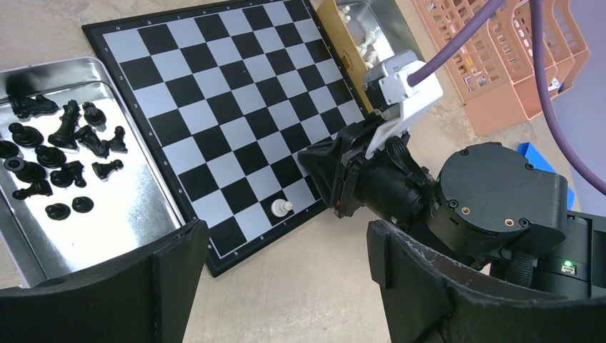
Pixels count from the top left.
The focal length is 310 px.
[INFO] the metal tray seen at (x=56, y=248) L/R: left
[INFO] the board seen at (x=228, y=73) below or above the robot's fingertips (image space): above
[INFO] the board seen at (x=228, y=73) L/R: left
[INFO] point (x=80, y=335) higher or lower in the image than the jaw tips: lower
